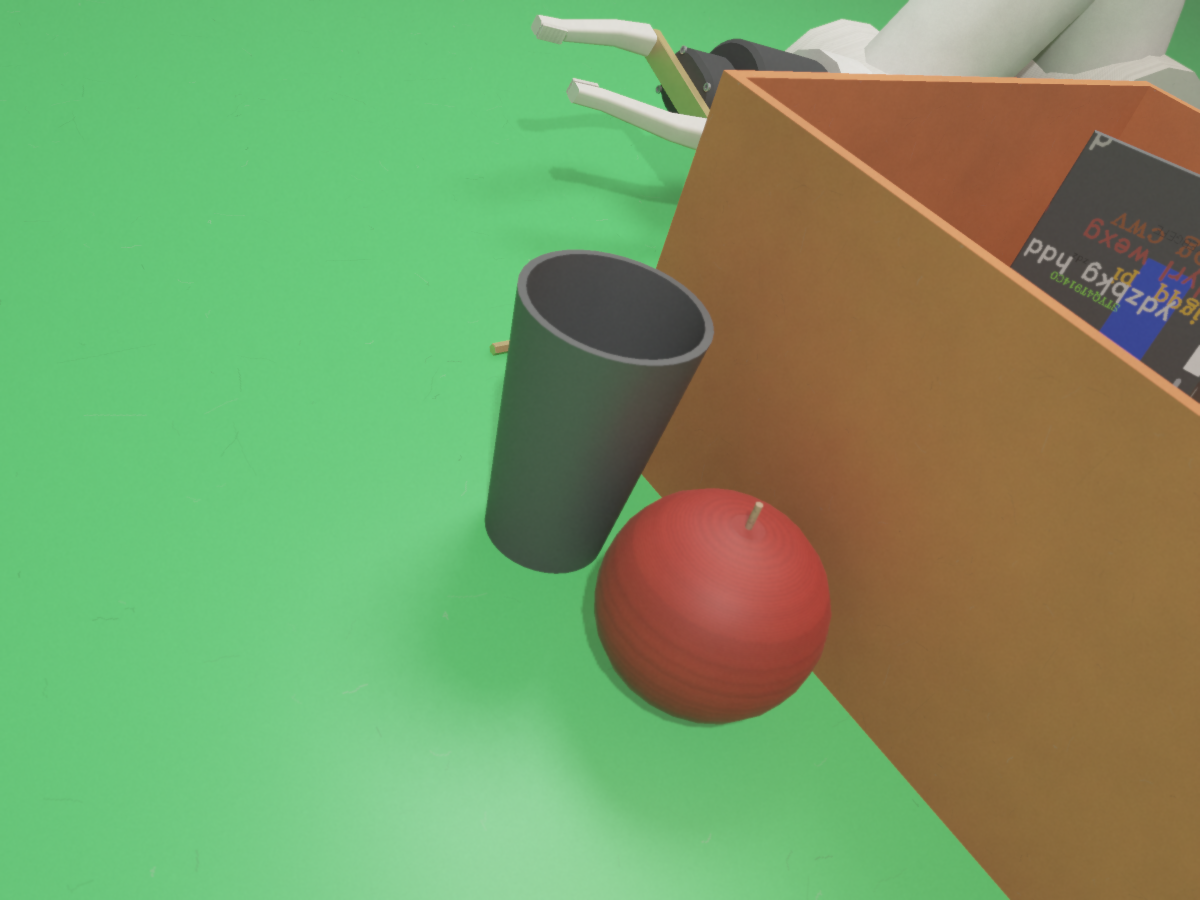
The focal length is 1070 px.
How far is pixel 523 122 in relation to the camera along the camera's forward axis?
73.5cm

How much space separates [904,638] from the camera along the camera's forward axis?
1.214 feet

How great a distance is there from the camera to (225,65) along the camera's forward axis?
680 mm

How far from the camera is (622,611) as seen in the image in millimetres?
344

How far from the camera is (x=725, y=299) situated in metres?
0.411

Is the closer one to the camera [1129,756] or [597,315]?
[1129,756]

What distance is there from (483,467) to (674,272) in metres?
0.113

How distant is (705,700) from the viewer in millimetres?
340

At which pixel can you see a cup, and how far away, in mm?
(585,400), 351 mm

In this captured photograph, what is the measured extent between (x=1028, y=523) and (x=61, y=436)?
339mm

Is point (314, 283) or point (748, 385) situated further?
point (314, 283)

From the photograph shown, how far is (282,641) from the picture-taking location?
1.168 feet

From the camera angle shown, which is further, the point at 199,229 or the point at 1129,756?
the point at 199,229

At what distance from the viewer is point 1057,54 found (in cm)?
69.3

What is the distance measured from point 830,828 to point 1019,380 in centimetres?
15.9

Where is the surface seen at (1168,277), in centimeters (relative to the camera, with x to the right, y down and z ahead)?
(17.6, -5.4, 33.3)

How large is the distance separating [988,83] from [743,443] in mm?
205

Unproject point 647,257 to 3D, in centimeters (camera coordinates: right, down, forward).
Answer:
(2.8, -11.3, 63.2)
